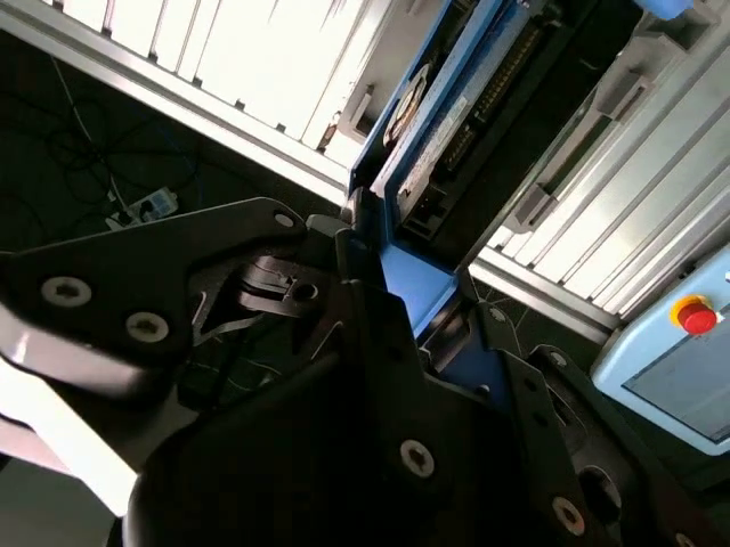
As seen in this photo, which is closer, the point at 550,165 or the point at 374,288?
the point at 374,288

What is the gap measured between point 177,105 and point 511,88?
14.12 inches

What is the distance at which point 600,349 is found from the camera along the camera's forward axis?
512 millimetres

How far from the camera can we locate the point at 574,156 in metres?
0.390

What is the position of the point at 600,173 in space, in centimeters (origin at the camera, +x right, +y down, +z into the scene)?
(21.7, -8.9, 40.9)

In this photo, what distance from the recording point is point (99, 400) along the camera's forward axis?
0.215ft

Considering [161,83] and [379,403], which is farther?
[161,83]

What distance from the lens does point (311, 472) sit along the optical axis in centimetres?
6.4

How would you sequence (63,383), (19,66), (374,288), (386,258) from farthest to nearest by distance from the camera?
(19,66), (386,258), (374,288), (63,383)

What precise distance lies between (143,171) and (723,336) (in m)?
1.356

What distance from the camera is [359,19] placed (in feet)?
1.172

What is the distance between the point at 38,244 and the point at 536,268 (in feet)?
5.041

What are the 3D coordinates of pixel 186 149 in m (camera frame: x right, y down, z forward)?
(-0.496, -0.340, 1.260)

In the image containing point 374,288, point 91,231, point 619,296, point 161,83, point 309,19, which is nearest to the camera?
point 374,288

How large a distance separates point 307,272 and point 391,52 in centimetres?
31.0

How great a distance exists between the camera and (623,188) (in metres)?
0.415

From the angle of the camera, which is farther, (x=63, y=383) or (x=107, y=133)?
(x=107, y=133)

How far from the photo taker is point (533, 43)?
0.110 m

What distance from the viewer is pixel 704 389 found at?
483mm

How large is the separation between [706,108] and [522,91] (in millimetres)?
375

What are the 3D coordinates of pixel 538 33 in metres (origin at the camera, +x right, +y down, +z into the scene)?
(0.043, -0.058, 0.109)

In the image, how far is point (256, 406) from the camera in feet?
0.228

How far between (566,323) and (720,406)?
0.645 feet
